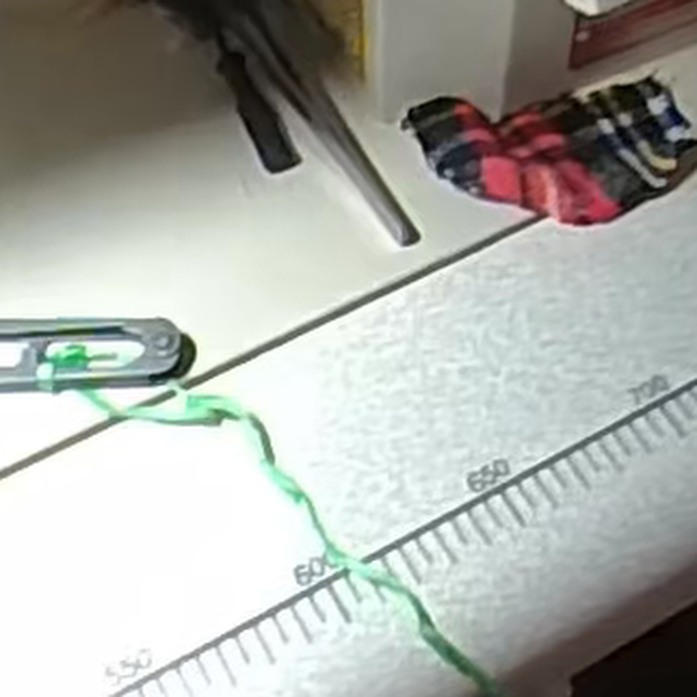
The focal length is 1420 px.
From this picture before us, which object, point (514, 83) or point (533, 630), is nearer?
point (533, 630)

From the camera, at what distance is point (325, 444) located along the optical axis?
36.8cm

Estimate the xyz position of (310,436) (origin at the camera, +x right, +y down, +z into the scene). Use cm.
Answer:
(-1.0, 2.2, 36.9)

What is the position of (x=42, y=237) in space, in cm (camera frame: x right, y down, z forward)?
(-8.6, -3.2, 40.5)

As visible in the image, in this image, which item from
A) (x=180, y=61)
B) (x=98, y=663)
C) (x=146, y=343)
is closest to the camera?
(x=98, y=663)

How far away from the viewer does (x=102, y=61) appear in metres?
0.433

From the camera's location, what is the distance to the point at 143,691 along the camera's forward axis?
1.103 ft

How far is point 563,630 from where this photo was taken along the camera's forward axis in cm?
35.6

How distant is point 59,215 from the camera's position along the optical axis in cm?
40.9

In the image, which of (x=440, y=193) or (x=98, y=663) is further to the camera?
(x=440, y=193)

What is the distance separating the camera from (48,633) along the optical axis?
13.60 inches

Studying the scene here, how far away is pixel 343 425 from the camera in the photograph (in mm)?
371

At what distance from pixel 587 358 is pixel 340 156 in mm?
96

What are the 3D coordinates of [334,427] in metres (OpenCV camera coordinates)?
(-0.004, 0.020, 0.371)

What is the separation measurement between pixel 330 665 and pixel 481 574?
42 millimetres

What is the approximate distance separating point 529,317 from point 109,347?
0.370ft

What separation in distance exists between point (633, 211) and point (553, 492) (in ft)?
0.298

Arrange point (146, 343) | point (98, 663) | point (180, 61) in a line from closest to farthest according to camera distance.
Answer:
1. point (98, 663)
2. point (146, 343)
3. point (180, 61)

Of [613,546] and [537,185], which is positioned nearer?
[613,546]

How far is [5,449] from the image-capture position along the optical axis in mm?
371

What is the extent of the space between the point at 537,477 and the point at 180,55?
0.569 feet

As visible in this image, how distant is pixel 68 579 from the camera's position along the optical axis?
352mm

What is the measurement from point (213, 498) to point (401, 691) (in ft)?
0.218
